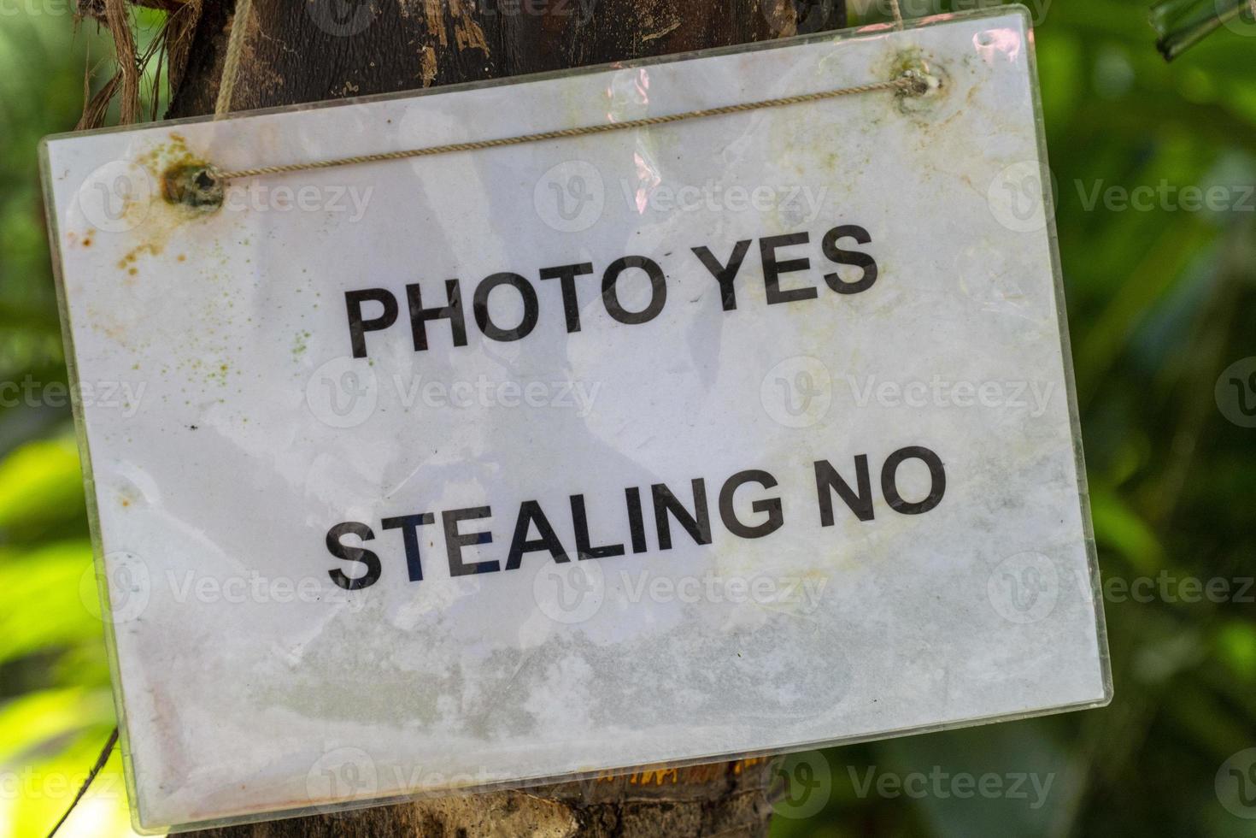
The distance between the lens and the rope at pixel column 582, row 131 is 17in.
